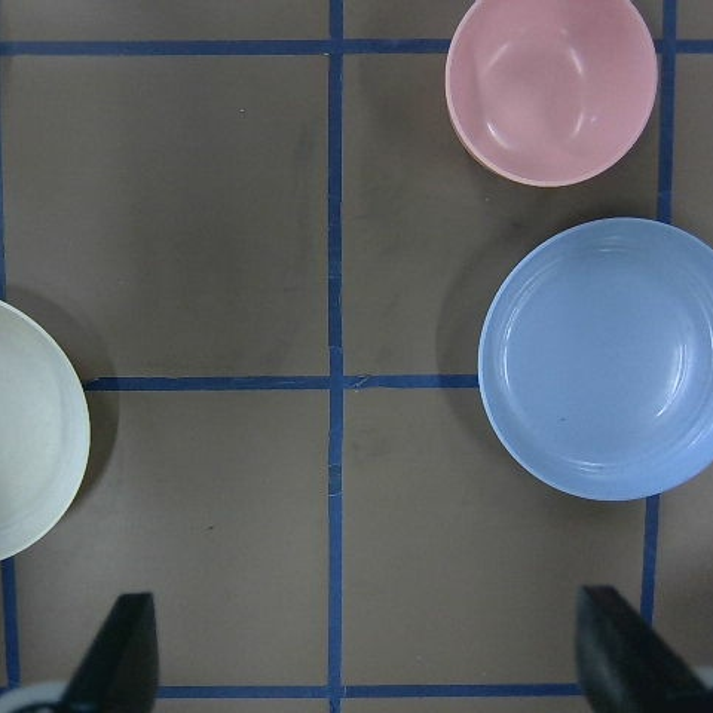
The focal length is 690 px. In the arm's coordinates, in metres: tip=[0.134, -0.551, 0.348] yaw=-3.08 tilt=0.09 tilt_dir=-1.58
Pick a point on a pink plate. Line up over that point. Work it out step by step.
Pink plate: pixel (550, 77)
Going straight down, the gripper lands at: (326, 423)
Gap right in the image ≈ 0.163 m
Gap up in the image ≈ 0.242 m
Image right, in the arm's axes = (cos(yaw), sin(yaw)) = (cos(-3.08), sin(-3.08)) = (-0.998, -0.062)
Image up, in the arm's axes = (-sin(yaw), cos(yaw)) = (0.062, -0.998)
Move = gap right · image right + gap up · image up = 0.163 · (-0.998, -0.062) + 0.242 · (0.062, -0.998) = (-0.148, -0.252) m
Goal = tip + move = (0.134, -0.551) + (-0.148, -0.252) = (-0.014, -0.803) m
Distance to move = √((-0.148)² + (-0.252)²) = 0.292 m
Lined up before moving (within 0.02 m)? 0.292 ≥ 0.02, so no
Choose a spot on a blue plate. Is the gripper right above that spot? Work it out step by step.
Blue plate: pixel (620, 342)
Going straight down, the gripper lands at: (326, 423)
Gap right in the image ≈ 0.217 m
Gap up in the image ≈ 0.055 m
Image right, in the arm's axes = (cos(yaw), sin(yaw)) = (cos(-3.08), sin(-3.08)) = (-0.998, -0.062)
Image up, in the arm's axes = (-sin(yaw), cos(yaw)) = (0.062, -0.998)
Move = gap right · image right + gap up · image up = 0.217 · (-0.998, -0.062) + 0.055 · (0.062, -0.998) = (-0.213, -0.068) m
Goal = tip + move = (0.134, -0.551) + (-0.213, -0.068) = (-0.079, -0.619) m
Distance to move = √((-0.213)² + (-0.068)²) = 0.224 m
Lined up (within 0.02 m)? 0.224 ≥ 0.02, so no
